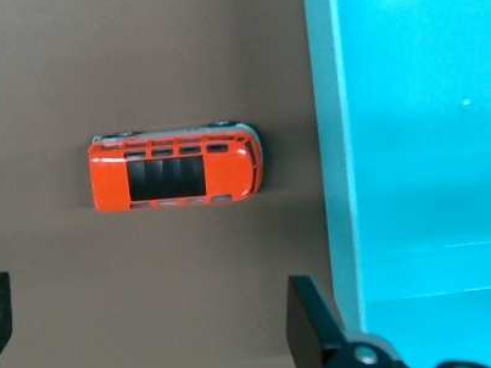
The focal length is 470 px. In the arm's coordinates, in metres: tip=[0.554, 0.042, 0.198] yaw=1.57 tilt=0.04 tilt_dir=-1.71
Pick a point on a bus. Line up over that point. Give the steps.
Bus: at (174, 174)
Spot straight below the gripper: (175, 181)
Gap right in the picture ≈ 0.000 m
Gap up in the picture ≈ 0.004 m
Picture right, in the arm's axes = (cos(yaw), sin(yaw)) = (cos(1.57), sin(1.57)) = (0.001, 1.000)
Picture up, in the arm's axes = (-sin(yaw), cos(yaw)) = (-1.000, 0.001)
Move = gap right × picture right + gap up × picture up = 0.000 × (0.001, 1.000) + 0.004 × (-1.000, 0.001) = (-0.004, 0.000) m
New position = tip + move = (0.554, 0.042) + (-0.004, 0.000) = (0.550, 0.042) m
Distance to move = √((-0.004)² + 0.000²) = 0.004 m
Lined up before moving (within 0.02 m)? 0.004 < 0.02, so yes
